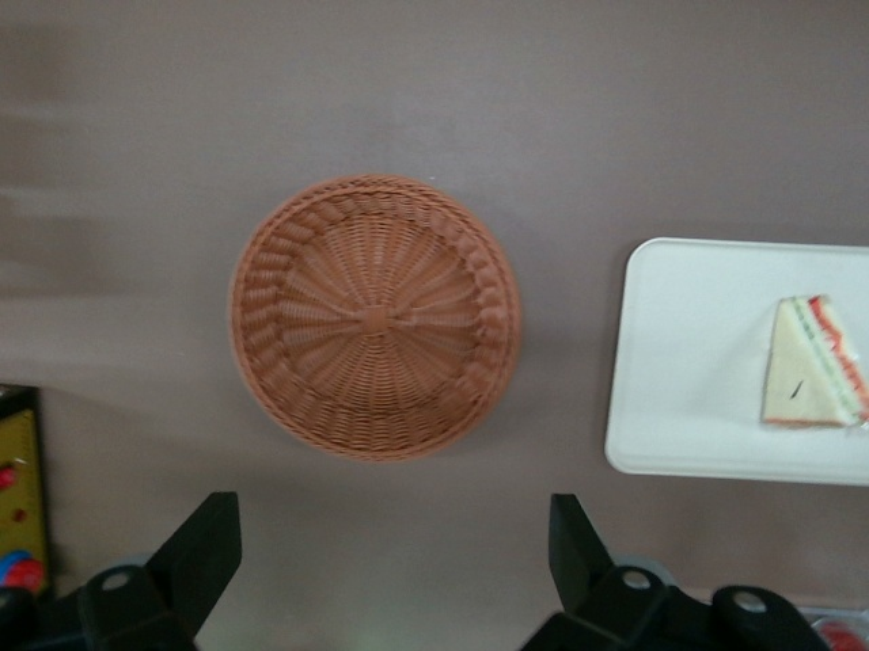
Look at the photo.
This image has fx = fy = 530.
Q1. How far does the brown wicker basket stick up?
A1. 58 mm

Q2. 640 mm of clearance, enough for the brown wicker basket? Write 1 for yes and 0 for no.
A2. 1

